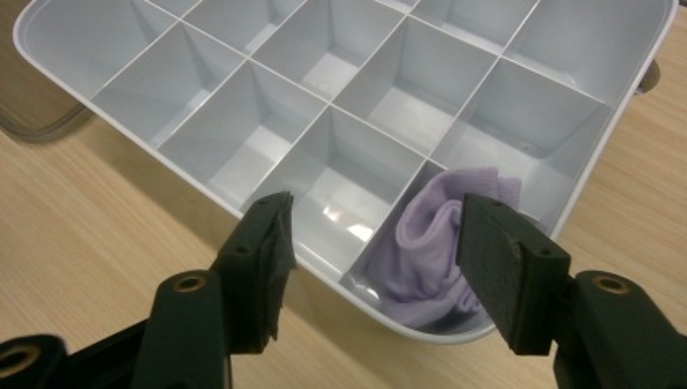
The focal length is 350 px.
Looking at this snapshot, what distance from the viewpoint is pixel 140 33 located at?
0.268m

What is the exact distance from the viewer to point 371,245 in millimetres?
171

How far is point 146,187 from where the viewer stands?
245 millimetres

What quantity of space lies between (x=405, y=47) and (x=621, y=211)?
0.169 meters

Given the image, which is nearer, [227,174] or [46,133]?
[227,174]

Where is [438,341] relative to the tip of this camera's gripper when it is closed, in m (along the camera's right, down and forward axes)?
(0.024, 0.044, 0.009)

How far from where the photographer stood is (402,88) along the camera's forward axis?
0.257 meters

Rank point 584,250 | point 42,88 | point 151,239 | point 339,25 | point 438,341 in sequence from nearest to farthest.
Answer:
point 438,341 → point 584,250 → point 151,239 → point 339,25 → point 42,88

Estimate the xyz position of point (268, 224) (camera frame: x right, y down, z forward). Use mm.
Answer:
(-17, 7, 79)

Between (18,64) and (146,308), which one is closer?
(146,308)

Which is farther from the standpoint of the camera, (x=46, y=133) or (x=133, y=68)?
(x=46, y=133)

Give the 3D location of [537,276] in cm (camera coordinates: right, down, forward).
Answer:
(3.7, 1.6, 6.7)

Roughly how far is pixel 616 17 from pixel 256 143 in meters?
0.236

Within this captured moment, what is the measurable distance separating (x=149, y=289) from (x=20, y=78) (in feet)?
0.751

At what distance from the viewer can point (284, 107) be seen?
0.234 metres

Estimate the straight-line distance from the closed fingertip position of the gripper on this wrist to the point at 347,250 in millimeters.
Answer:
107

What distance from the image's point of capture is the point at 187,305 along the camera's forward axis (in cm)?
6.1

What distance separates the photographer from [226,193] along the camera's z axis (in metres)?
0.235

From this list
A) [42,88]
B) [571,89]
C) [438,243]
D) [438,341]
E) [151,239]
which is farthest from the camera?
[42,88]

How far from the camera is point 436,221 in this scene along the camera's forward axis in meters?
0.157

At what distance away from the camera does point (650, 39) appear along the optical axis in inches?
6.97

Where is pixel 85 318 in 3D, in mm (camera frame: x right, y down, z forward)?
(-158, 76, 214)

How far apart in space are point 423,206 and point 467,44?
0.348 feet

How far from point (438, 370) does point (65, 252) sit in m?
0.246

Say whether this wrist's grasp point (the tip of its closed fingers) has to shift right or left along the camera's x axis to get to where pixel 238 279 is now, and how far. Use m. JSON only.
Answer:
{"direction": "left", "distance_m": 0.029}

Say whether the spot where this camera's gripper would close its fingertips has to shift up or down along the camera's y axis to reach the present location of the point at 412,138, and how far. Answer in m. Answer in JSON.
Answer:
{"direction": "up", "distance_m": 0.045}

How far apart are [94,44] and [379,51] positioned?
0.662 ft
